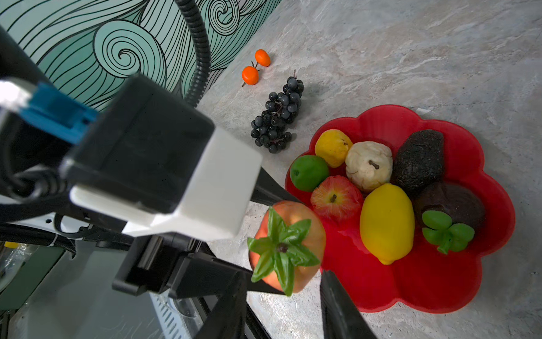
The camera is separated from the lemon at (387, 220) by 23 cm.
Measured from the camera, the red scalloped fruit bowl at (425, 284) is 22 cm away.
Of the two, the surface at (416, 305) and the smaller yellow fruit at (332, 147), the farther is the smaller yellow fruit at (332, 147).
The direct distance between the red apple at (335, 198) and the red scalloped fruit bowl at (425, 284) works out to 13 cm.
